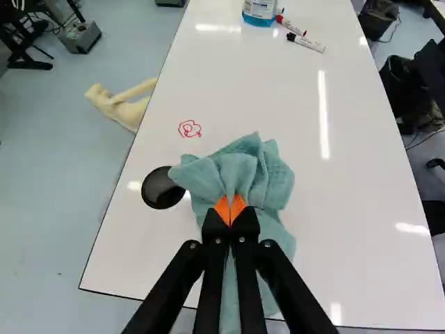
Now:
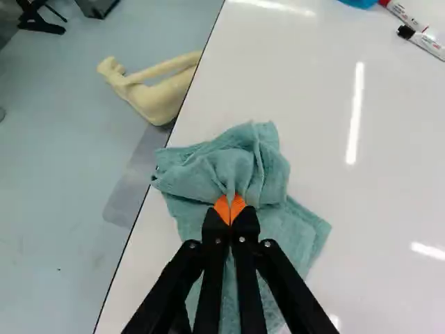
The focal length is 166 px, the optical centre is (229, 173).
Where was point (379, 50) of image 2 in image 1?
[274, 51]
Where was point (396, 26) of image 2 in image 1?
[285, 33]
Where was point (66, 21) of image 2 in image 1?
[53, 58]
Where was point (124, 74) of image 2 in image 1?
[109, 96]
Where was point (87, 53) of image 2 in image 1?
[75, 83]
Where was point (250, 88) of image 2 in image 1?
[193, 80]
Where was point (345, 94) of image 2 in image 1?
[250, 78]
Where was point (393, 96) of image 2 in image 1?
[280, 75]
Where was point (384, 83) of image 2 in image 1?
[275, 69]
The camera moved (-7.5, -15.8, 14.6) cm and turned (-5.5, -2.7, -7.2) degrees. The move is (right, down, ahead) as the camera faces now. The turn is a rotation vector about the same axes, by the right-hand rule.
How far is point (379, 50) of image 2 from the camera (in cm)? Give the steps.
Same point in image 1: (274, 51)
Lens distortion: too large to triangulate
Depth ≈ 29.4 cm
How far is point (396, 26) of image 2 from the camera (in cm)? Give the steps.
Same point in image 1: (285, 33)
Lens distortion: too large to triangulate
Depth ≈ 31.5 cm
